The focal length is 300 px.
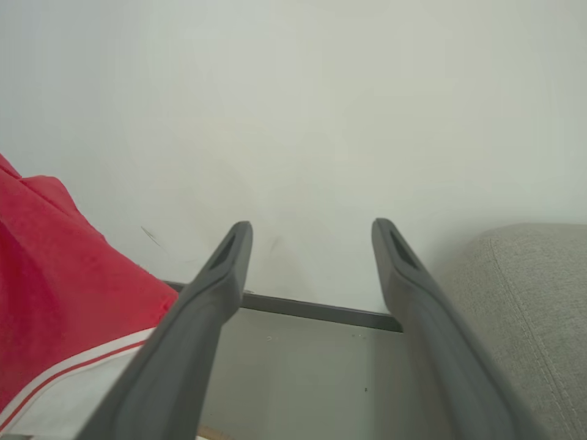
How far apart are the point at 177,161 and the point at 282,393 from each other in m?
0.422

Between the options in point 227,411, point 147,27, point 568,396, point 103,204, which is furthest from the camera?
point 103,204

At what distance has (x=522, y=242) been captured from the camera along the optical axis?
319mm

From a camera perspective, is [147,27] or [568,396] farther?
[147,27]

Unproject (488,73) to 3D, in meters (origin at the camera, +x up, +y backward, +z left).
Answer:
(0.157, -0.318, -0.210)

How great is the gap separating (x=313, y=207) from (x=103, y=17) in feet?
1.227

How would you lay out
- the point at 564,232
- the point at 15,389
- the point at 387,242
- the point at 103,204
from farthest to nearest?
the point at 103,204, the point at 564,232, the point at 15,389, the point at 387,242

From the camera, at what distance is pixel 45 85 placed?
0.448 meters

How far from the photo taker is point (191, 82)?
0.399 metres

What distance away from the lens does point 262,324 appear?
62.5 centimetres

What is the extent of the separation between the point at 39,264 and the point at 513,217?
1.708 feet

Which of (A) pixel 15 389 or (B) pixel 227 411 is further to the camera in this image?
(B) pixel 227 411

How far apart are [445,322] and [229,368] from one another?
0.562 m

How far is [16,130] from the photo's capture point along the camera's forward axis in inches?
20.07

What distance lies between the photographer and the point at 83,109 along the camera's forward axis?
45.9 cm

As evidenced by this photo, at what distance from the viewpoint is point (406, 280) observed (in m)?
0.081

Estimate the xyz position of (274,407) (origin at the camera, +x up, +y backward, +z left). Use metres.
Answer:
(-0.307, -0.495, 0.031)

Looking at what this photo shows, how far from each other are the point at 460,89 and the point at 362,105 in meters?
0.108

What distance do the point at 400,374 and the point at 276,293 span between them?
0.878 feet

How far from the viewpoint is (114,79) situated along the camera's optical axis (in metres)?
0.419

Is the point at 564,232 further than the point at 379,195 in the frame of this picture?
No

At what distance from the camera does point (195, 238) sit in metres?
0.569

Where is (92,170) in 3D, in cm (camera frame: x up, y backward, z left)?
(8.6, -52.7, 35.1)
